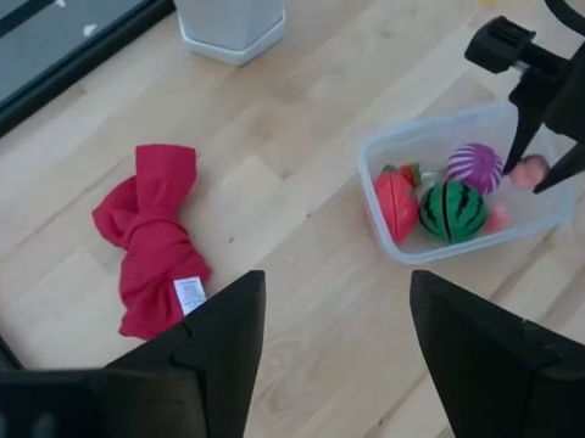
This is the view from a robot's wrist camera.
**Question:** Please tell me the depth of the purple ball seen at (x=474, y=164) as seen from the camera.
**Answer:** roughly 381 millimeters

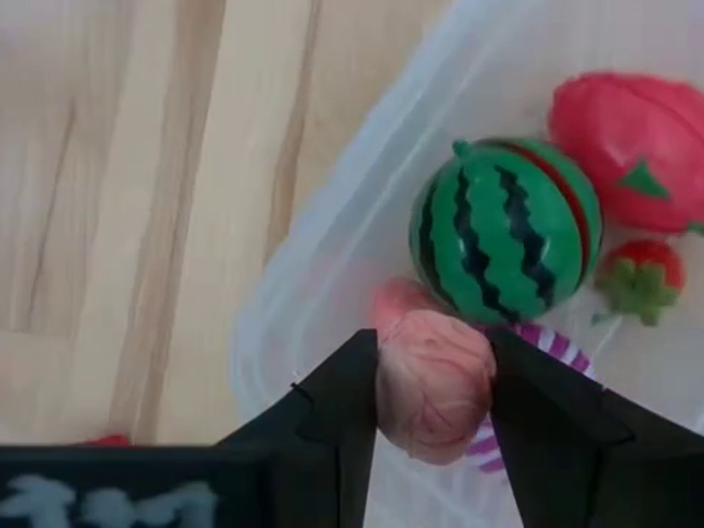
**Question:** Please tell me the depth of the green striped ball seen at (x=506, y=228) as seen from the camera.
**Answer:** roughly 132 millimeters

